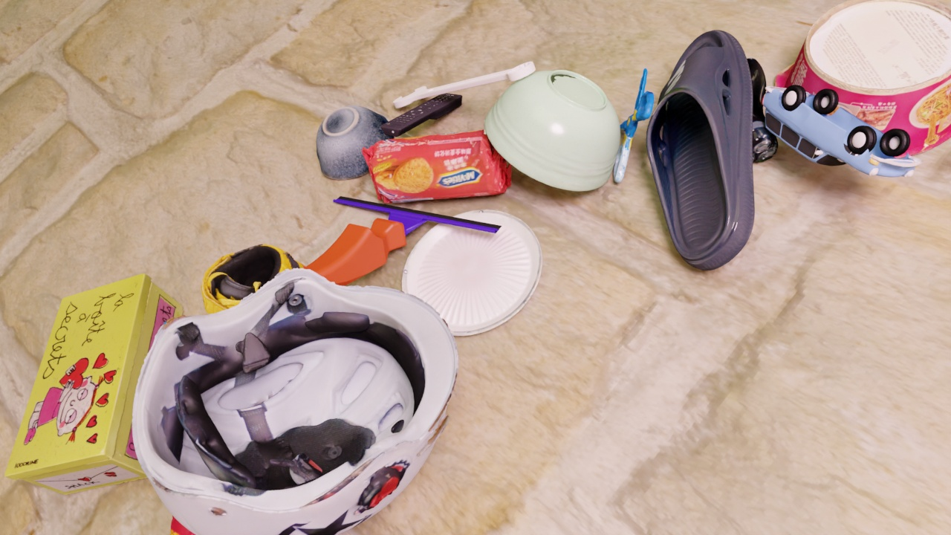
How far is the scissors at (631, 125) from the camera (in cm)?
72.6
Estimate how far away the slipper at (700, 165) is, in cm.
67.5
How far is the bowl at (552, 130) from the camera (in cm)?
71.9
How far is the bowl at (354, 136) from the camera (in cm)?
87.8
